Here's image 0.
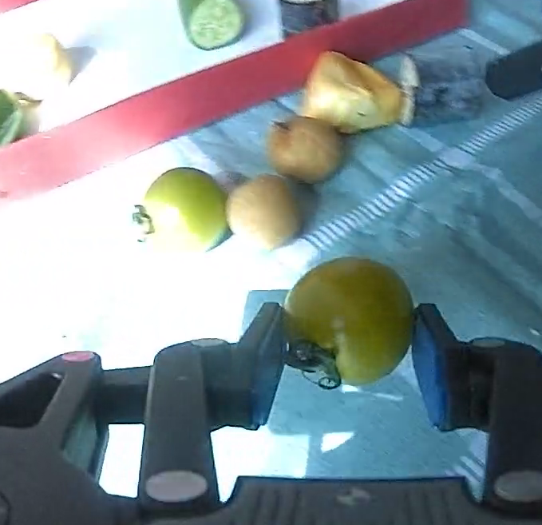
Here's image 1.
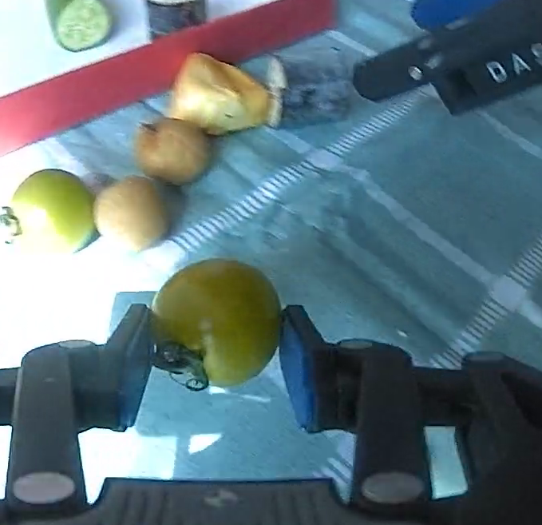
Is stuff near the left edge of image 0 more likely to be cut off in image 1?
Yes
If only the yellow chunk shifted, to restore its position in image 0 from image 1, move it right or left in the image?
Right
